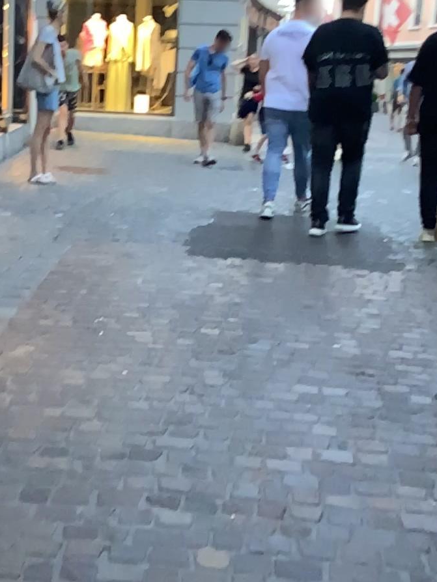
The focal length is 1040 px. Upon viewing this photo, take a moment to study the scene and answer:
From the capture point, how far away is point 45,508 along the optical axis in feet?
9.42

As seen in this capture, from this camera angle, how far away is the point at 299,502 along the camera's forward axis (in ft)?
9.90

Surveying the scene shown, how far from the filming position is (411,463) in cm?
338

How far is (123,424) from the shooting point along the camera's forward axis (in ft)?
11.7

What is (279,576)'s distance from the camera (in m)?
2.57
